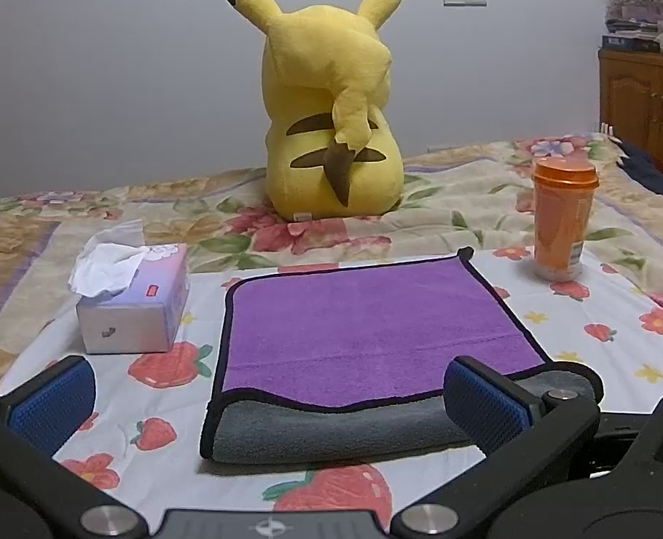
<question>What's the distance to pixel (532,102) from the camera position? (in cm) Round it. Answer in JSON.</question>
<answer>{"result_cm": 193}</answer>
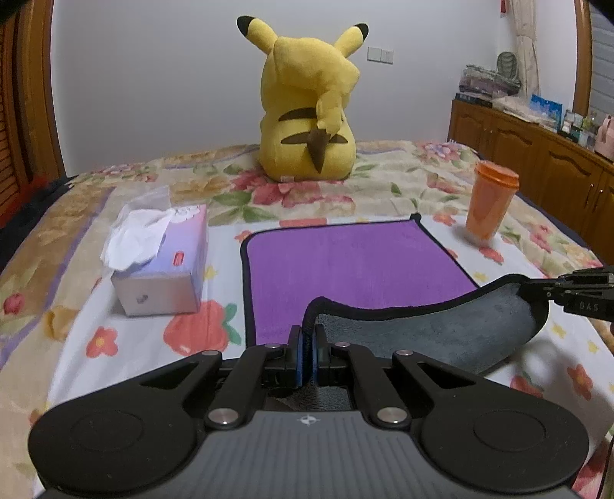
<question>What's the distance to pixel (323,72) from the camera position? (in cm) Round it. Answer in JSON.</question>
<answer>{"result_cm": 49}</answer>
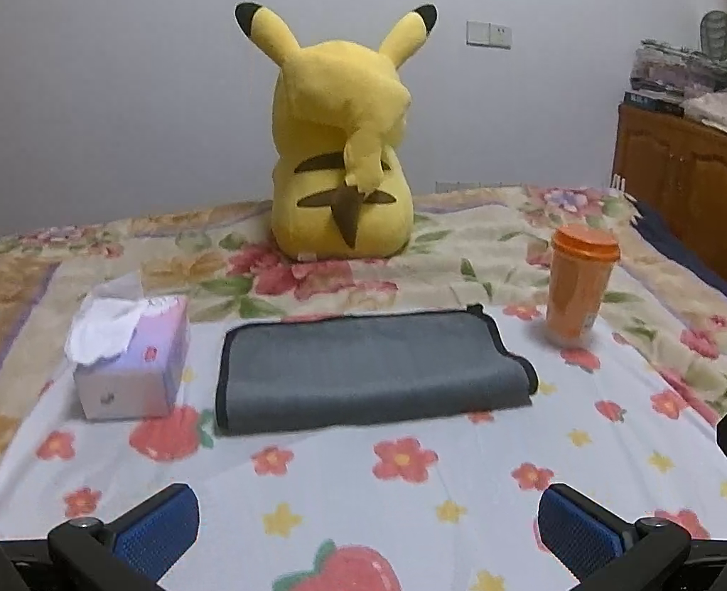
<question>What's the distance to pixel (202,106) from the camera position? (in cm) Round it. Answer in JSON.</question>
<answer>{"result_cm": 164}</answer>
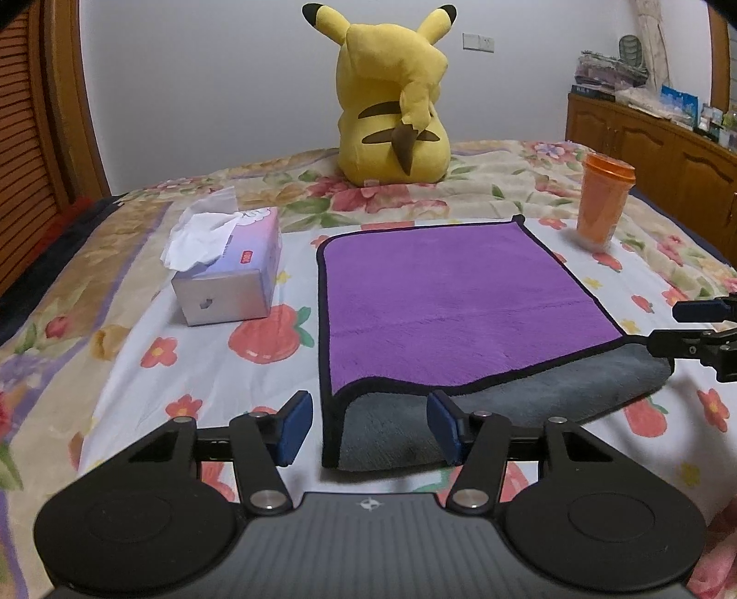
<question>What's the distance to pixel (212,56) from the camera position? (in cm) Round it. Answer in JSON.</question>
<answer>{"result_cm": 109}</answer>
